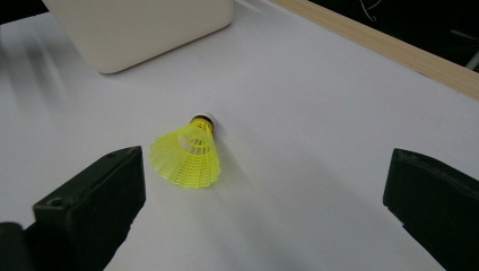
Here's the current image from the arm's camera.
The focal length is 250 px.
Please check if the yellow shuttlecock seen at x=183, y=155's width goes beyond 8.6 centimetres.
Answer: no
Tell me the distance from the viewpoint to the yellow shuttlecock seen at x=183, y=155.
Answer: 0.25 metres
